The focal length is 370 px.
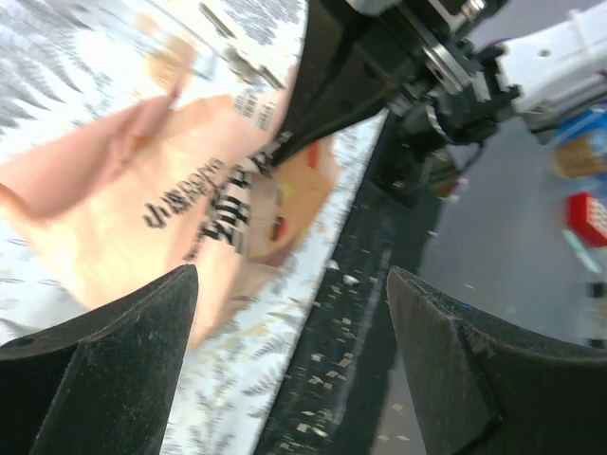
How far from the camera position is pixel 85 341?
0.243 feet

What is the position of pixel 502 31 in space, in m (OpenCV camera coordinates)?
(0.353, -0.342, 0.630)

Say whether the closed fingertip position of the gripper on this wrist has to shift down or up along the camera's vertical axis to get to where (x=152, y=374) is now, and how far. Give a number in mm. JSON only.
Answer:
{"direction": "down", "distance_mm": 23}

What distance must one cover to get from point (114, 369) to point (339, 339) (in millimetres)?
324

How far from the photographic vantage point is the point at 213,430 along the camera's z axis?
304 mm

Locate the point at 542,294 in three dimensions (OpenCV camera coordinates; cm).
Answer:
(38.7, 10.0, 57.9)

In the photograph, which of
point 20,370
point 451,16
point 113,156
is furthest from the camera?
point 113,156

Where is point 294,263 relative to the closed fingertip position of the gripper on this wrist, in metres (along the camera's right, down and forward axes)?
(0.000, 0.014, 0.229)

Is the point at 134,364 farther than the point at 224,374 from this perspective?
No

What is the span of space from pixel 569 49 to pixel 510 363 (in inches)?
15.68

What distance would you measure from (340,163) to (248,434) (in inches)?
11.69

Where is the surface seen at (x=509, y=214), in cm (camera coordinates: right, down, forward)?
(33.9, -2.6, 58.6)

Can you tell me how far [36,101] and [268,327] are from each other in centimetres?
27.4

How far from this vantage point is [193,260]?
178 mm

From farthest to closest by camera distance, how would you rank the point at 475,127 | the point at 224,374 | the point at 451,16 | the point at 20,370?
1. the point at 475,127
2. the point at 224,374
3. the point at 451,16
4. the point at 20,370

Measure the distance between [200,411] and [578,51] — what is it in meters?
0.462

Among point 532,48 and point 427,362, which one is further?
point 532,48

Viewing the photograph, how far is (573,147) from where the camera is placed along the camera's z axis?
66.2 cm

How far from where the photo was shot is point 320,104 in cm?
18.9

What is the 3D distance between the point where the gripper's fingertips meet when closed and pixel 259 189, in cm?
9.4

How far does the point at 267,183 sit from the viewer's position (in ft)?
0.780

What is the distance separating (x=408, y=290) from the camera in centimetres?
12.6

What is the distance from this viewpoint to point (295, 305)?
0.367 meters

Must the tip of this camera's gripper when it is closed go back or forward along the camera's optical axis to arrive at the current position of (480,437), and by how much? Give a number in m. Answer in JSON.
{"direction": "back", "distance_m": 0.072}

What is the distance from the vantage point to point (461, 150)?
0.563 metres

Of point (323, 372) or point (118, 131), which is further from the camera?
point (323, 372)

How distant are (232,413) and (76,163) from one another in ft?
0.780
